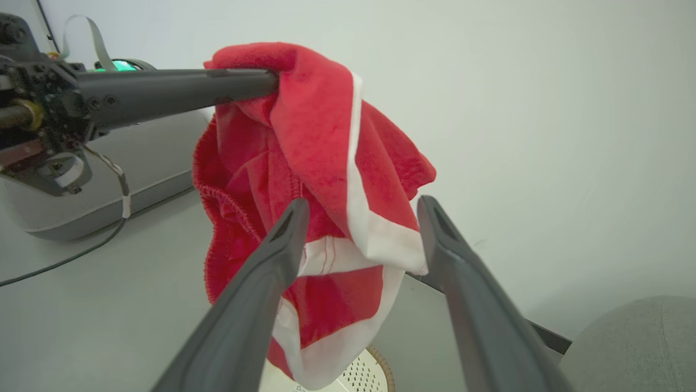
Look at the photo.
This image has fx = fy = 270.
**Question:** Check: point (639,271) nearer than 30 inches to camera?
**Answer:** yes

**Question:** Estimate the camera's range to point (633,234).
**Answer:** Roughly 14.4 inches.

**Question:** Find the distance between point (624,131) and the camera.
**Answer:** Roughly 14.0 inches from the viewpoint.

